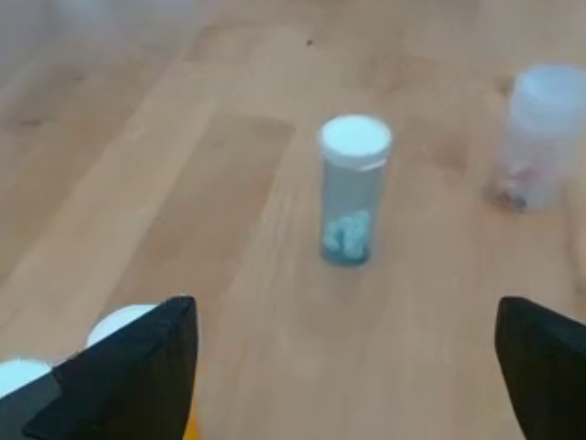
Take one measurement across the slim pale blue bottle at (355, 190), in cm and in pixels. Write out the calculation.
Real size ~ 2.2 cm
Opposite edges: (322, 190), (380, 190)
Size in pixels = 380 - 322 = 58 px
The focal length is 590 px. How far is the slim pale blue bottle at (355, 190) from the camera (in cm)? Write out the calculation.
Depth = focal length * real size / size in pixels = 590 * 2.2 / 58 = 22.4 cm
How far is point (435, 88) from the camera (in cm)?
35.6
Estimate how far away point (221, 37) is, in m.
0.41
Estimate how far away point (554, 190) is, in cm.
27.3
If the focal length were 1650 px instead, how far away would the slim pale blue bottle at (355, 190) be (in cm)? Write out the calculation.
Depth = focal length * real size / size in pixels = 1650 * 2.2 / 58 = 62.6 cm
